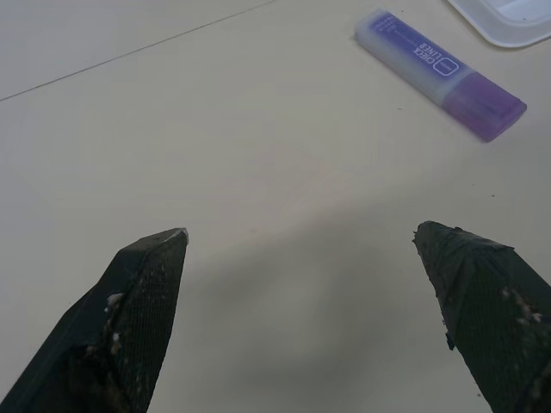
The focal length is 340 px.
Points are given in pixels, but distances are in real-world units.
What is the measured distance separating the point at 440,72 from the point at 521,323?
170 mm

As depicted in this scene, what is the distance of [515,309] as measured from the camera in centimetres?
6.3

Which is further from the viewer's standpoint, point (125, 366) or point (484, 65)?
point (484, 65)

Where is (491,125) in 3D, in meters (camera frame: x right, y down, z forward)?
(0.114, -0.044, 0.179)

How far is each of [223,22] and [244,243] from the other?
0.184 metres

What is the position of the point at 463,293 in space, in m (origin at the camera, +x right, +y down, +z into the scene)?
(0.043, 0.020, 0.078)

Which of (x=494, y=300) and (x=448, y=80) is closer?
(x=494, y=300)

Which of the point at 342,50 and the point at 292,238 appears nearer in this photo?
the point at 292,238

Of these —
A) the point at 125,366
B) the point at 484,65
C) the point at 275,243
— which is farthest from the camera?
the point at 484,65

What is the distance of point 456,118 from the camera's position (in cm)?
19.3

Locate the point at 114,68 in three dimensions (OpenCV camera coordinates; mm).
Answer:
(-120, -105, 253)

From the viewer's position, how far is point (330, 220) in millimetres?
165

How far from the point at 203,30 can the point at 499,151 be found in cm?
21.5

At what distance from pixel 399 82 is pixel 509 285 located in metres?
0.173

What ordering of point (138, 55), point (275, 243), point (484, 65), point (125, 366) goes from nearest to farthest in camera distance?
point (125, 366), point (275, 243), point (484, 65), point (138, 55)

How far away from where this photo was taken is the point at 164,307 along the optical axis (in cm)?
8.0

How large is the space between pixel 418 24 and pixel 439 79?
0.187ft

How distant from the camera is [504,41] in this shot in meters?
0.209

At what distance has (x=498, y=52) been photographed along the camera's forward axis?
0.679 ft

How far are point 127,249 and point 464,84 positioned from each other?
0.188 meters

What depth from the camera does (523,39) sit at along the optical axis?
20.7cm

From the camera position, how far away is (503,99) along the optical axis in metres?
0.178

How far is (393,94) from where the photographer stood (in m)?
0.206
